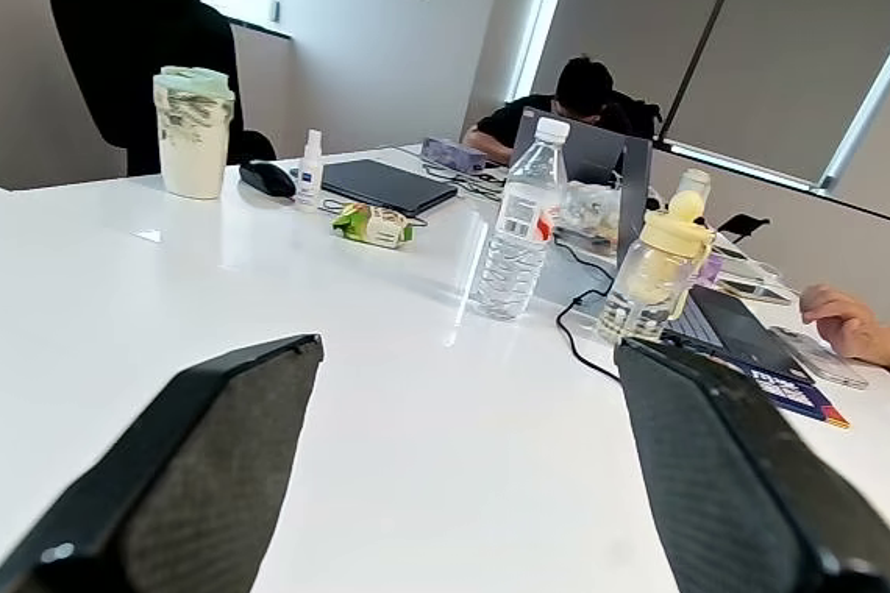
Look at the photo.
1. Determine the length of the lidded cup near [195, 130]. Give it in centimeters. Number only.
17.4
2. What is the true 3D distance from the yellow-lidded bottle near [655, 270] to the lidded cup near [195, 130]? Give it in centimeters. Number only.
65.7
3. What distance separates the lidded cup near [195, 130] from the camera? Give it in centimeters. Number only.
66.0
